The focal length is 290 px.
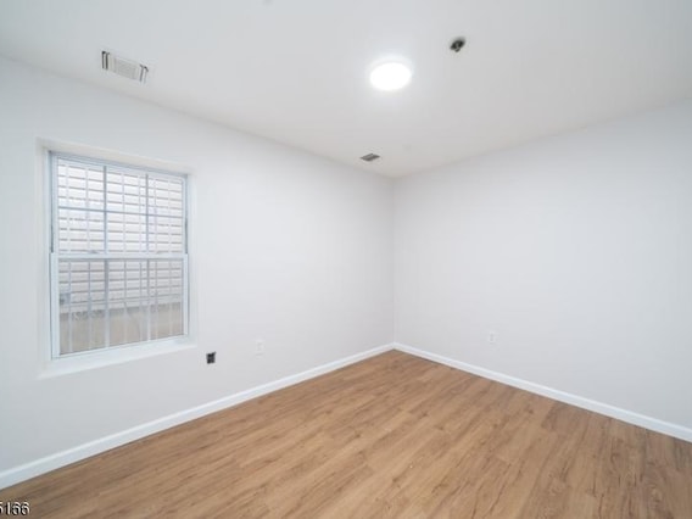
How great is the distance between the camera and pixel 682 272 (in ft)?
6.79

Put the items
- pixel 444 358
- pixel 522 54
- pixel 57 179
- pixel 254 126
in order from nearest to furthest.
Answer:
pixel 522 54
pixel 57 179
pixel 254 126
pixel 444 358

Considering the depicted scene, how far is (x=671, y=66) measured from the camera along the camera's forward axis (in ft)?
5.60

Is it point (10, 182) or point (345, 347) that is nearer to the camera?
point (10, 182)

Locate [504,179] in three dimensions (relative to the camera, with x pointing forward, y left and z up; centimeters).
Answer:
(302, -170, 85)

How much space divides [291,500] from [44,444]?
1.61m

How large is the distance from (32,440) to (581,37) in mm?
3936

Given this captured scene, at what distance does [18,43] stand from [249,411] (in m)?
2.84

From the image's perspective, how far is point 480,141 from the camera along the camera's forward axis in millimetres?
2850

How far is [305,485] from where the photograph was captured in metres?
1.71

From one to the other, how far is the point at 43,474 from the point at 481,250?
3944 mm

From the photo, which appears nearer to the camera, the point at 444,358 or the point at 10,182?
the point at 10,182

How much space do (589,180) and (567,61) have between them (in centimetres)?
126

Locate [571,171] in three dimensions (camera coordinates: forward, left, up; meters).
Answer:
(2.58, -2.08, 0.81)

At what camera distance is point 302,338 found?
10.3 ft

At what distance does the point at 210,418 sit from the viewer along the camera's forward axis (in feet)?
7.95

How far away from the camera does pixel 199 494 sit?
166cm

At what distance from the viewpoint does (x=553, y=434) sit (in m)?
2.15

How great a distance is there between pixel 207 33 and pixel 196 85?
1.77 ft

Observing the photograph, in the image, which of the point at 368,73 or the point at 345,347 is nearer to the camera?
the point at 368,73

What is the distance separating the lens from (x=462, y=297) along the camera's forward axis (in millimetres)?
3399

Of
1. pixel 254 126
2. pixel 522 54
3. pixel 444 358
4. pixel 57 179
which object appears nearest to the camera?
pixel 522 54

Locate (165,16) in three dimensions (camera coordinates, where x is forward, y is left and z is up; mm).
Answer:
(1445, 894, 1206)
